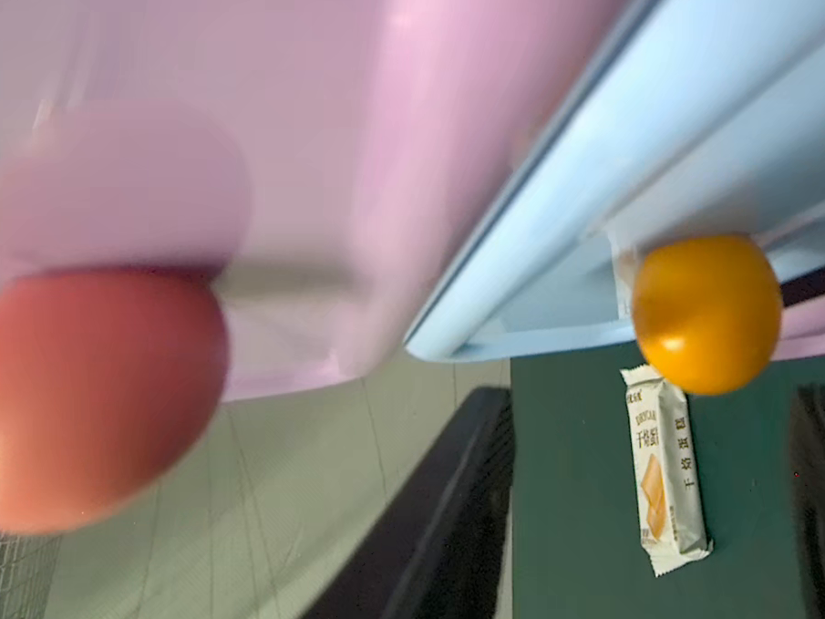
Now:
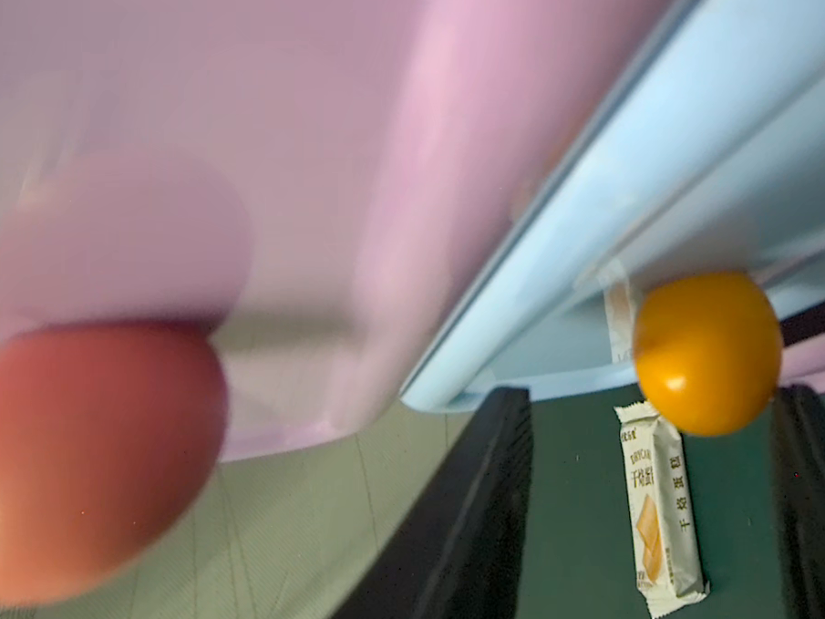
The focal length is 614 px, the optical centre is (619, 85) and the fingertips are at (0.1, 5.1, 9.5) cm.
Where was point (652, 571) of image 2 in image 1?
[656, 528]
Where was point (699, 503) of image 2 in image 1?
[703, 462]
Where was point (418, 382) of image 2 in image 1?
[422, 332]
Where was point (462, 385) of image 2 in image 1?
[466, 336]
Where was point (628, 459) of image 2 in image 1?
[633, 420]
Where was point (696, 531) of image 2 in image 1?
[700, 489]
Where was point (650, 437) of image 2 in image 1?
[655, 398]
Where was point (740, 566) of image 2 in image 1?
[743, 524]
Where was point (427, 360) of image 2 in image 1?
[430, 311]
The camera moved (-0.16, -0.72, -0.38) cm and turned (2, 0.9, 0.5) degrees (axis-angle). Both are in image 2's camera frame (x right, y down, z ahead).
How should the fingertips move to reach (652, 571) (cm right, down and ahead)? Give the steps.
Same point in image 1: (656, 528)
Lens distortion: small, but non-square pixels can throw off triangulation
Estimated depth ≈ 28.6 cm
Right of the camera ≈ 1.5 cm
Down from the camera ≈ 21.1 cm
From the fingertips = (right, down, depth) - fingertips = (1.5, 21.1, 28.6) - (0.1, 5.1, 9.5) = (1.4, 16.0, 19.1) cm
Between the fingers? no
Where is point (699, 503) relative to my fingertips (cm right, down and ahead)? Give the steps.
Same point in image 1: (703, 462)
Lens distortion: small, but non-square pixels can throw off triangulation
Estimated depth ≈ 28.0 cm
Right of the camera ≈ 3.6 cm
Down from the camera ≈ 17.8 cm
From the fingertips = (right, down, depth) - fingertips = (3.6, 17.8, 28.0) - (0.1, 5.1, 9.5) = (3.5, 12.7, 18.5) cm
Between the fingers? no
